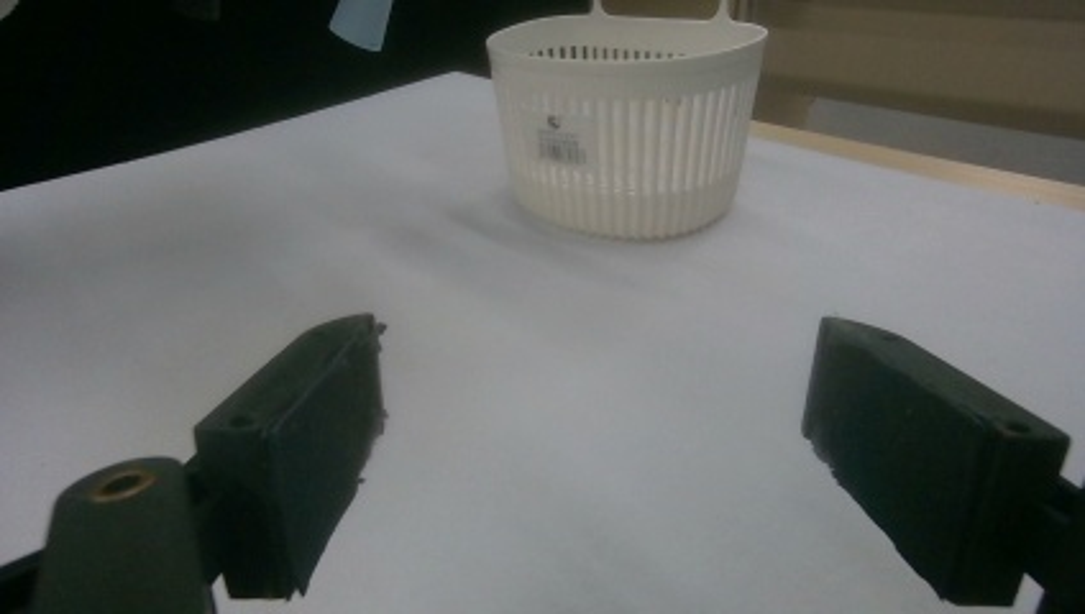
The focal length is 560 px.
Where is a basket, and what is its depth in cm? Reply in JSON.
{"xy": [623, 90], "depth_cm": 27.8}
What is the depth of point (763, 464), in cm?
20.2
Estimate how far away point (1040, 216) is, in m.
0.326
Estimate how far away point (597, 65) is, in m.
0.274
